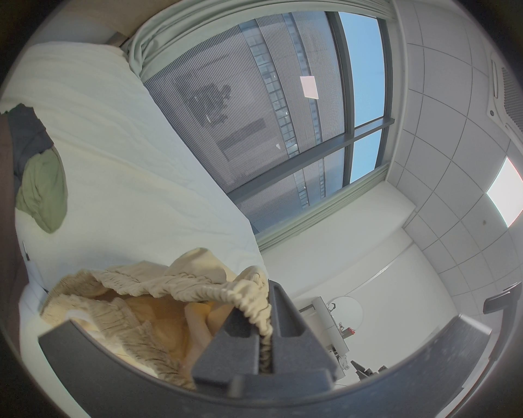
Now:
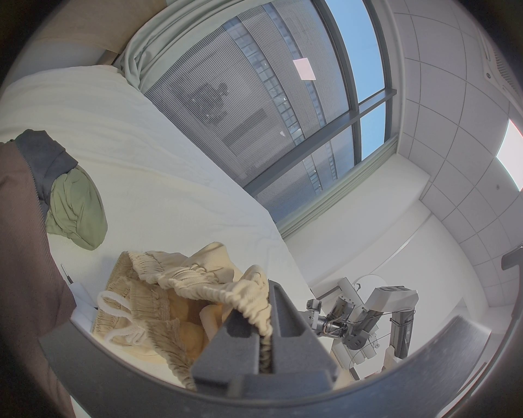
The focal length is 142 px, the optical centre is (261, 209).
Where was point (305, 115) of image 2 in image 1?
[302, 131]
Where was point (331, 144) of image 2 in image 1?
[324, 163]
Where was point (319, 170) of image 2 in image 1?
[309, 186]
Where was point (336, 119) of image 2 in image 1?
[331, 139]
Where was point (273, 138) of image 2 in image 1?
[268, 149]
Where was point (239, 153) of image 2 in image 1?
[229, 158]
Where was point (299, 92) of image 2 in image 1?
[301, 108]
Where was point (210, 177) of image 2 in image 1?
[193, 177]
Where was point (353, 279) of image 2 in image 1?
[327, 299]
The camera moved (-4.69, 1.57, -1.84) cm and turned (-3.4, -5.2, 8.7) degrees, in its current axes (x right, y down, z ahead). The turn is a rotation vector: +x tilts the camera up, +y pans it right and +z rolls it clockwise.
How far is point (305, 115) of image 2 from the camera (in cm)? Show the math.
In image 1: (302, 131)
Lens distortion: too large to triangulate
Depth by eye ≈ 122.0 cm
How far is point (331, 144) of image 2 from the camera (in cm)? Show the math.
In image 1: (324, 163)
Lens distortion: too large to triangulate
Depth by eye ≈ 148.1 cm
